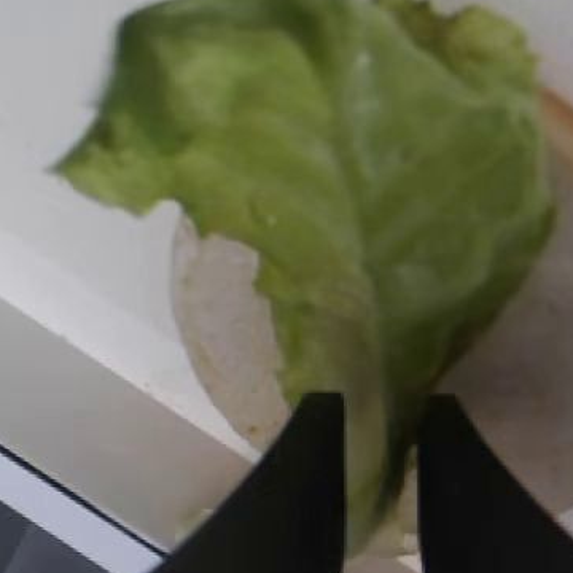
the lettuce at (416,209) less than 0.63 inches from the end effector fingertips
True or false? False
